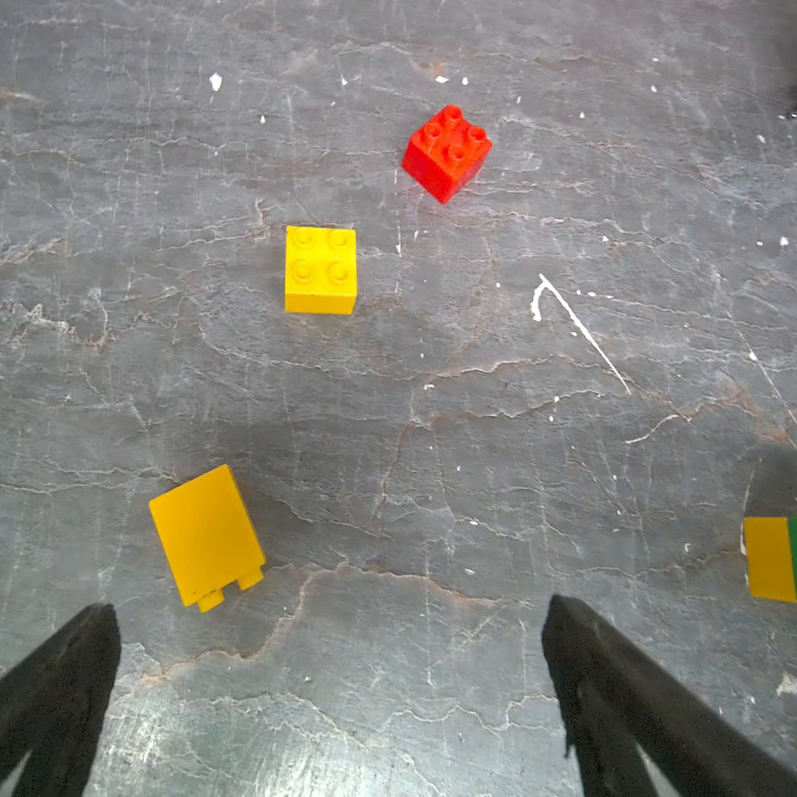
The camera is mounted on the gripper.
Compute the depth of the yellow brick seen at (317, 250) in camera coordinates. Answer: 20.0 centimetres.
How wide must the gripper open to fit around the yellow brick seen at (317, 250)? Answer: 3.1 centimetres.
